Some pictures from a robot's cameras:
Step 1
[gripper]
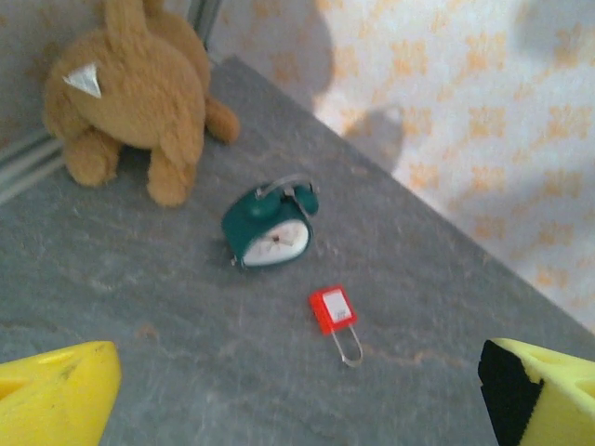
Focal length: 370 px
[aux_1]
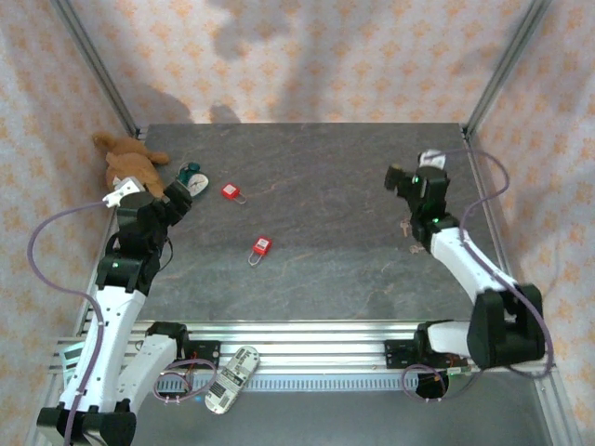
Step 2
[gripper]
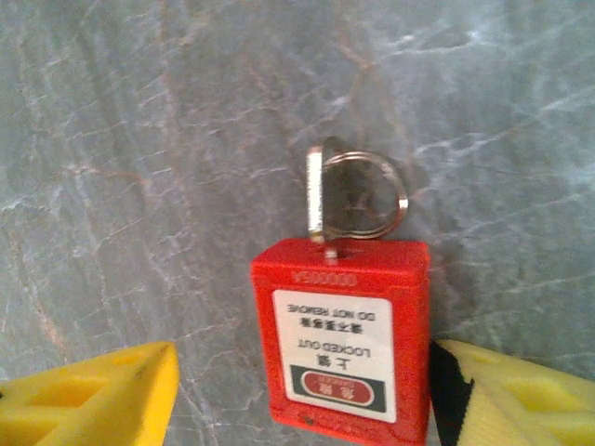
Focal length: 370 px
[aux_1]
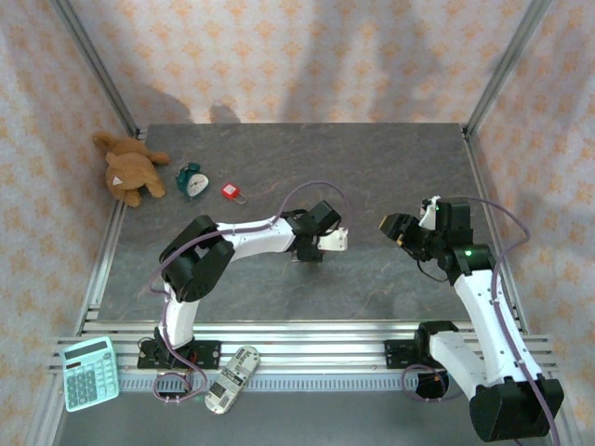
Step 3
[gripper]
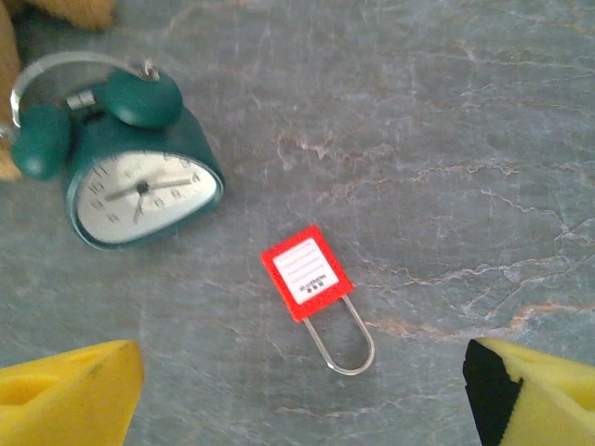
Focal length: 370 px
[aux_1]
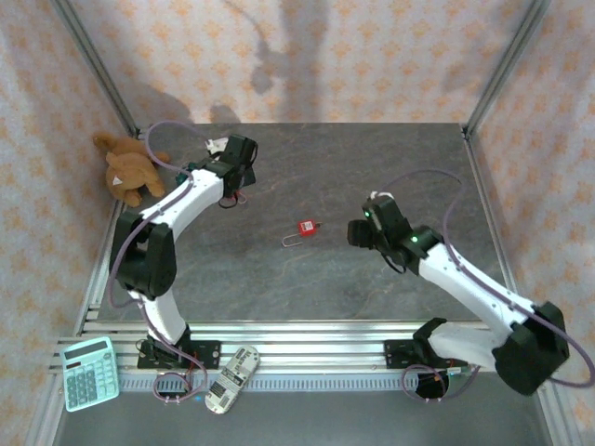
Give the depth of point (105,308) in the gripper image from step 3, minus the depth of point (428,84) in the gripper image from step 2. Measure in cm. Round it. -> 15 centimetres
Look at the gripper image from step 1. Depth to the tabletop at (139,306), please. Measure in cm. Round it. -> 33 centimetres
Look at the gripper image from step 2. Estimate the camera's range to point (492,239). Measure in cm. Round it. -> 8 centimetres
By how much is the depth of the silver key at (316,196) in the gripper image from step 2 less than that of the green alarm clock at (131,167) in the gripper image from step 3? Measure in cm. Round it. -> 11 centimetres
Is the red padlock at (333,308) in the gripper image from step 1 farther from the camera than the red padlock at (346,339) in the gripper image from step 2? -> Yes
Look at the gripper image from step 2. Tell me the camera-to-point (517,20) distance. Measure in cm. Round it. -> 7 centimetres
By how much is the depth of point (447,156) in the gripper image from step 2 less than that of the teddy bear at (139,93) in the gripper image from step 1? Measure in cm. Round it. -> 21 centimetres
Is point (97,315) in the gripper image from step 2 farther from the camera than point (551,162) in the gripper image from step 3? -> No
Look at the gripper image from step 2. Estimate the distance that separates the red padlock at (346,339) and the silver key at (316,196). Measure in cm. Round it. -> 3 centimetres
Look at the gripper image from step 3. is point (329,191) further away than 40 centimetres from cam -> No
